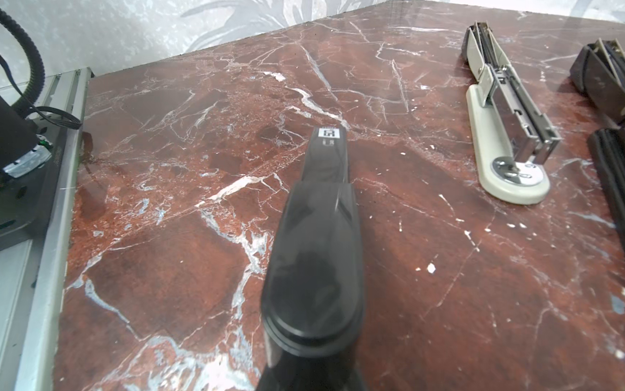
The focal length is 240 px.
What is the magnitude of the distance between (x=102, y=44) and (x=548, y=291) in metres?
0.651

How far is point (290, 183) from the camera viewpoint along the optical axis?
187 mm

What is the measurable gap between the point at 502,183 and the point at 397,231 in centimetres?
7.6

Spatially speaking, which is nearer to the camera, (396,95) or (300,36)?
(396,95)

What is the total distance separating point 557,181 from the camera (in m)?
0.170

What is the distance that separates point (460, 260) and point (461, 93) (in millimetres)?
204

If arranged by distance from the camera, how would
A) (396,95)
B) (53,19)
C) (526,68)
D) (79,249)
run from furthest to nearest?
(53,19) → (526,68) → (396,95) → (79,249)

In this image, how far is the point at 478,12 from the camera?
487mm

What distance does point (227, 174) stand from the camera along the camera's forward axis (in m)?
0.199

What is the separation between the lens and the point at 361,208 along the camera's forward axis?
0.164 m

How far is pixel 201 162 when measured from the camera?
0.701 ft

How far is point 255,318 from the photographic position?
4.69 inches

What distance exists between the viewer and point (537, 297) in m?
0.118

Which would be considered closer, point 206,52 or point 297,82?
point 297,82

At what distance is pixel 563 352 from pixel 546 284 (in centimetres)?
3.1

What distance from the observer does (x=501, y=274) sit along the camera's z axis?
127 mm

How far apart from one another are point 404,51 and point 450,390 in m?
0.390

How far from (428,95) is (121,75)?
45.8cm

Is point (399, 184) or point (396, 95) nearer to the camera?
point (399, 184)

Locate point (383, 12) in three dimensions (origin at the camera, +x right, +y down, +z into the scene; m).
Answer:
(0.153, -0.368, 0.546)

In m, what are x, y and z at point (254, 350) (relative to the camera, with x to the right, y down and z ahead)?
(-0.027, 0.066, 0.109)

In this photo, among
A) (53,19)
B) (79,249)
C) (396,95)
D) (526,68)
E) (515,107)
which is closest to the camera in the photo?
(79,249)

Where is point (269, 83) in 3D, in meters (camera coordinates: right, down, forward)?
(-0.057, -0.136, 0.324)
